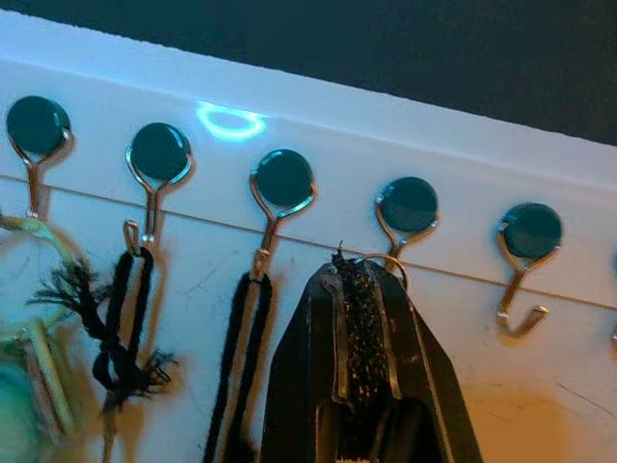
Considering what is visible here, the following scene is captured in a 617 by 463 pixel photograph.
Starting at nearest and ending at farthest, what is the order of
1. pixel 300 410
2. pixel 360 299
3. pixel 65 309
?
pixel 300 410, pixel 360 299, pixel 65 309

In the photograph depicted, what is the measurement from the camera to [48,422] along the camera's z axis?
0.390ft

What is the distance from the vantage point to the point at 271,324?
0.426ft

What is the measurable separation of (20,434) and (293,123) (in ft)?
0.405

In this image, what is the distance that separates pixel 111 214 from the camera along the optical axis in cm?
12.9

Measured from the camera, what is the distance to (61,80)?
0.419 feet

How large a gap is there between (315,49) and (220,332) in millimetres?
99

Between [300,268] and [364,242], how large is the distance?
23 millimetres

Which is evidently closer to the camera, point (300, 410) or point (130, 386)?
point (300, 410)

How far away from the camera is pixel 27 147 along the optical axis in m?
0.126

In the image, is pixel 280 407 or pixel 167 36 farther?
pixel 167 36

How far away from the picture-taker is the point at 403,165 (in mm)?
128

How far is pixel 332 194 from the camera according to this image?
0.127 metres

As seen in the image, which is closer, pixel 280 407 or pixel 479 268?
pixel 280 407

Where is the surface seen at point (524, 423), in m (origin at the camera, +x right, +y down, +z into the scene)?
(0.074, 0.067, 0.132)

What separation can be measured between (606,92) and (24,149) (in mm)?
193

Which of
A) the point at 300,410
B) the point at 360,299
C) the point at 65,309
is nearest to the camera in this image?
the point at 300,410

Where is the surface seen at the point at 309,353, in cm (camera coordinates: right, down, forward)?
(0.0, 2.4, 7.3)

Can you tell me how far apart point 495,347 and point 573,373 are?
1.07 inches

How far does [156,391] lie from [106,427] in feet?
0.068

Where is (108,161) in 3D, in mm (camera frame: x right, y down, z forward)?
(-66, -21, 128)

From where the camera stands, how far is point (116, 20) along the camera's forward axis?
0.423 ft

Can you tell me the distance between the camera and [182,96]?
128mm
